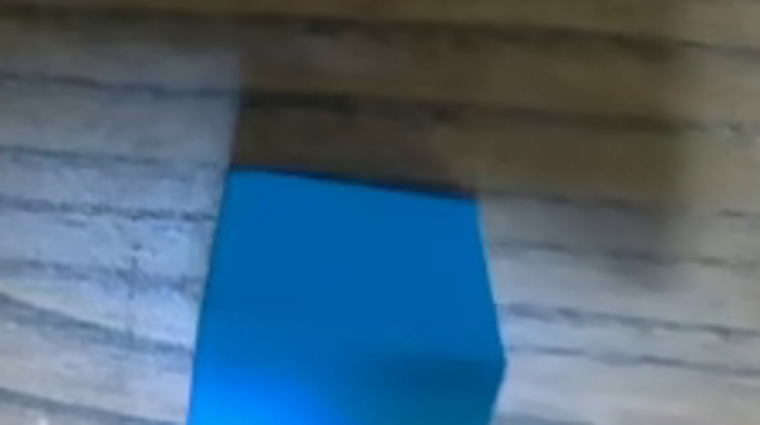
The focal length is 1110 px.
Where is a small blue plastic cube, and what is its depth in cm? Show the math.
Pixel: (349, 345)
Edges: (197, 349), (498, 390)
Apparent size = √((498 - 197)² + (390 - 349)²) = 304 px
True size ≈ 2.6 cm
Distance = focal length × true size / apparent size = 1110 × 2.6 / 304 = 9.5 cm
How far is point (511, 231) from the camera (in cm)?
11.6
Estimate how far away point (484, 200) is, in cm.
11.4
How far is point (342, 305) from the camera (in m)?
0.096
